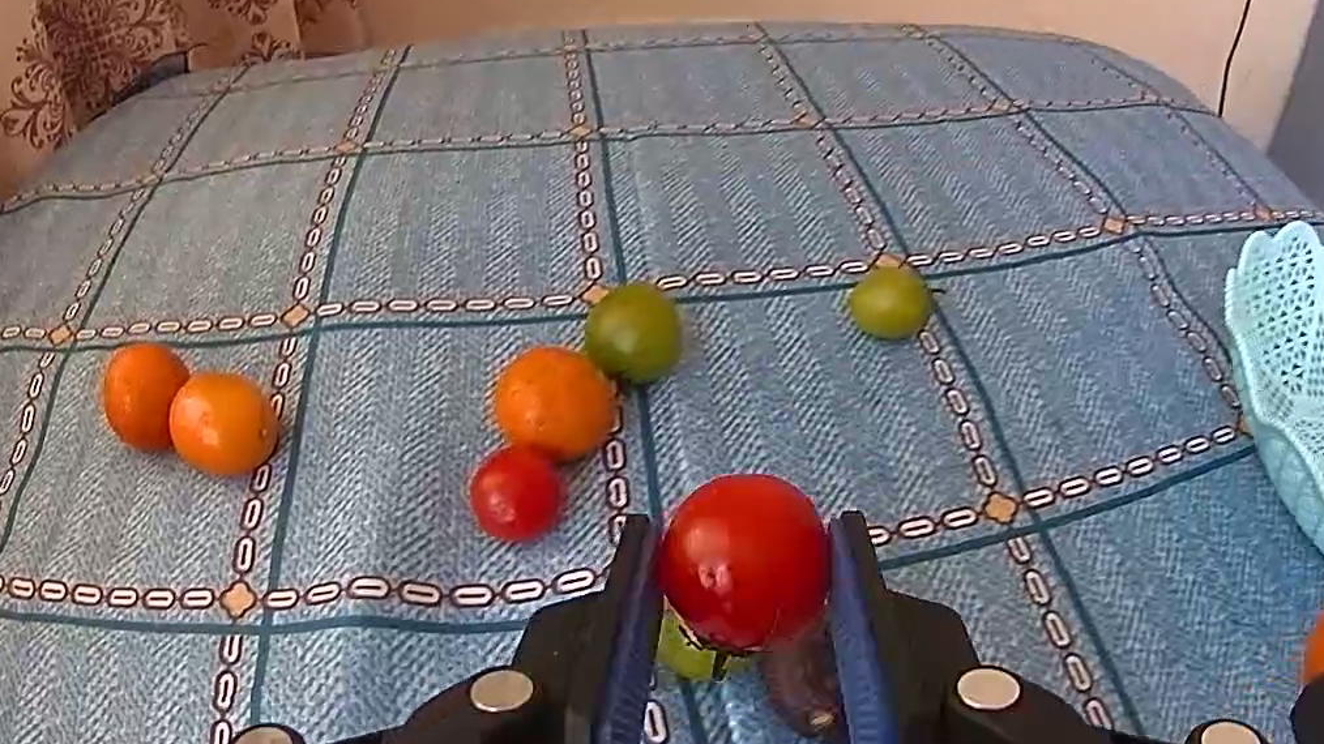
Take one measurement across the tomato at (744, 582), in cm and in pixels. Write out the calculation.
Actual size ~ 2.8 cm
Edge pixels: (744, 474), (744, 653)
Size in pixels = 653 - 474 = 179 px
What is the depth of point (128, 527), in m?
0.22
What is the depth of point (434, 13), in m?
1.07
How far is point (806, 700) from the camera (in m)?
0.19
